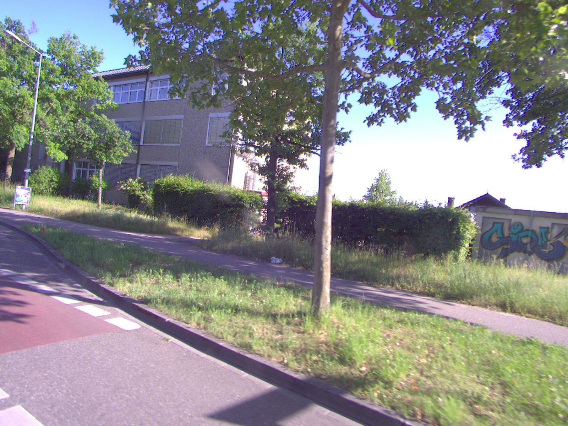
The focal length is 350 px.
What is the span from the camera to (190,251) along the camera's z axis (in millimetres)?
11086

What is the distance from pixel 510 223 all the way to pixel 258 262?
42.2 feet

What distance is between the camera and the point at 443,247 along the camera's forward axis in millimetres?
12911

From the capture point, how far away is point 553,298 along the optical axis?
7.51 m

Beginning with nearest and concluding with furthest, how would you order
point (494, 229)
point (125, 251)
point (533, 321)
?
point (533, 321)
point (125, 251)
point (494, 229)

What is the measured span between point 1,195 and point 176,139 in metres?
12.2

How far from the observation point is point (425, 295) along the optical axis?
26.5 feet

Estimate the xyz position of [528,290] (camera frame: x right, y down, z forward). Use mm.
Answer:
(5424, 1664, 7606)

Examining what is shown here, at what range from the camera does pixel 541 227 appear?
15.6 meters

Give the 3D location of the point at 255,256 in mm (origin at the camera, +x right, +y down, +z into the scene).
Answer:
(-923, 1339, 11186)

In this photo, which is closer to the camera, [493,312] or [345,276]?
[493,312]

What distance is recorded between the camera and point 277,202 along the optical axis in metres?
13.8

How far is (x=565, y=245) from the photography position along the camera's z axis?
1508cm

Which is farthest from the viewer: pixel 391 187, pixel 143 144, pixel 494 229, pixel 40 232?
pixel 391 187

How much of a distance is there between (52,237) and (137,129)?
23.8 m

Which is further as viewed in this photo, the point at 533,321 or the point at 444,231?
the point at 444,231

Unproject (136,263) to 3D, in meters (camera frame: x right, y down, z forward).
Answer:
(-3.40, 1.11, 8.14)

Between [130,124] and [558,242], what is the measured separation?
32.8 metres

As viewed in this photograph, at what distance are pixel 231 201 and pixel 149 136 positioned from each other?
17.2m

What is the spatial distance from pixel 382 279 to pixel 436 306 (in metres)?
1.98

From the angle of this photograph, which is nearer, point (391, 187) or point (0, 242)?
point (0, 242)

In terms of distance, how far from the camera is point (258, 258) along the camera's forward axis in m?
10.9

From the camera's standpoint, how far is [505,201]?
5080 cm
